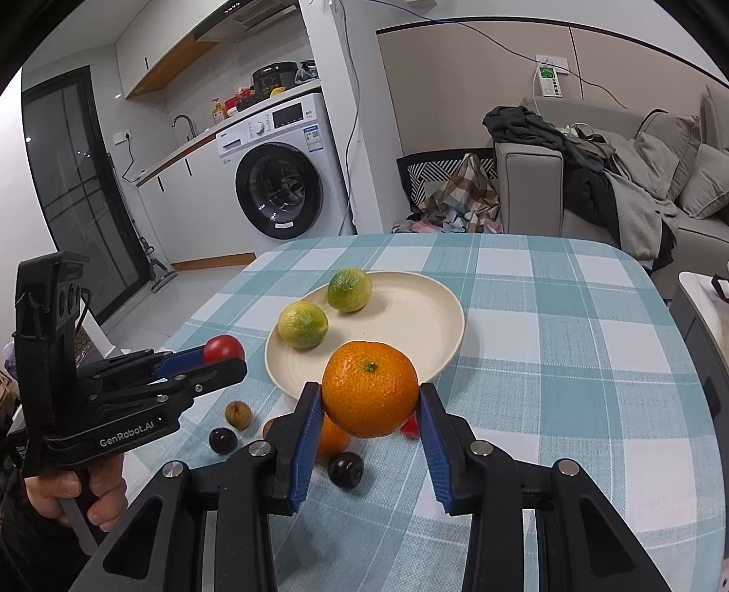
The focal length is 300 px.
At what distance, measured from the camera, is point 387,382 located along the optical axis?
0.328ft

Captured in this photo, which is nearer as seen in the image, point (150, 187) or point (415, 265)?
point (415, 265)

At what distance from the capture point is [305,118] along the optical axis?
3.129ft

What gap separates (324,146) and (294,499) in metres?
1.141

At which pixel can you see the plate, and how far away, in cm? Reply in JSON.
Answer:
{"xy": [404, 319], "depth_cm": 29.2}

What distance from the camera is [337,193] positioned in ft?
3.684

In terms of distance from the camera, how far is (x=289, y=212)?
125.8 cm

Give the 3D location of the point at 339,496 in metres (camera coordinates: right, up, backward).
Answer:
(-0.016, -0.127, -0.159)

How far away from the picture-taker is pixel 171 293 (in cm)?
161.5

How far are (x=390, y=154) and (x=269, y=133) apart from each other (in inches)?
21.61

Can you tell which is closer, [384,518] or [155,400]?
[155,400]

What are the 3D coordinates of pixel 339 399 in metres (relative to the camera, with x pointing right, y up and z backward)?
(-0.009, -0.037, -0.101)

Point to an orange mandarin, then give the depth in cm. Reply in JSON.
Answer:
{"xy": [370, 388], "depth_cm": 9.9}

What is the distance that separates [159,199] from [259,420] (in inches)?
75.30

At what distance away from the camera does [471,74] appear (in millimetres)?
1040

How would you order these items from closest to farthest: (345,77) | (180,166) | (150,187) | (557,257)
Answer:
1. (557,257)
2. (345,77)
3. (180,166)
4. (150,187)

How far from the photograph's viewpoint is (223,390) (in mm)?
262

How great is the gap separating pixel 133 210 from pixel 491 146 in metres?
2.250

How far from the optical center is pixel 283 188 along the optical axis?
1.320 m
